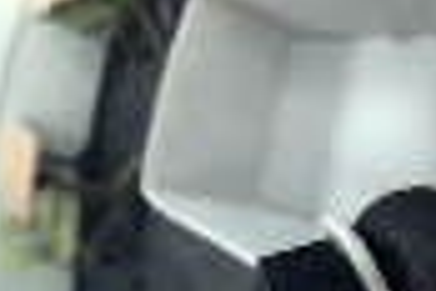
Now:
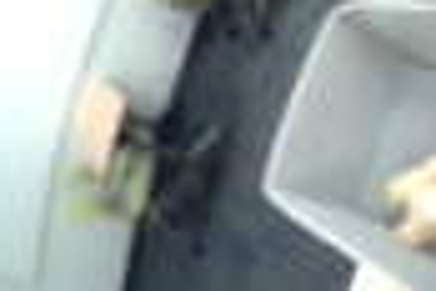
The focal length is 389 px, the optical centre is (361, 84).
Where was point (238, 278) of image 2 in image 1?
out of view
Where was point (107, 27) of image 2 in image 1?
[15, 63]
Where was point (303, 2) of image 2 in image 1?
hidden
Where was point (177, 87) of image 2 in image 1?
[95, 120]
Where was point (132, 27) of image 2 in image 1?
[41, 61]
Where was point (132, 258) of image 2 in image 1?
out of view
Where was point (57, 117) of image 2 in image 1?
out of view
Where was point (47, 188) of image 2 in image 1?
out of view
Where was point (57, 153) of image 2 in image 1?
out of view
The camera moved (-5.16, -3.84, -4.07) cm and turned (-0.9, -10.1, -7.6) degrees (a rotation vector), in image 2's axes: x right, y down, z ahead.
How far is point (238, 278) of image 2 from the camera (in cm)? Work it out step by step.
Match in image 1: out of view, so can't triangulate
Depth ≈ 160.3 cm
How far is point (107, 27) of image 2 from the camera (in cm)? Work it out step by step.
Match in image 1: (15, 63)
Lens distortion: too large to triangulate
Depth ≈ 209.7 cm
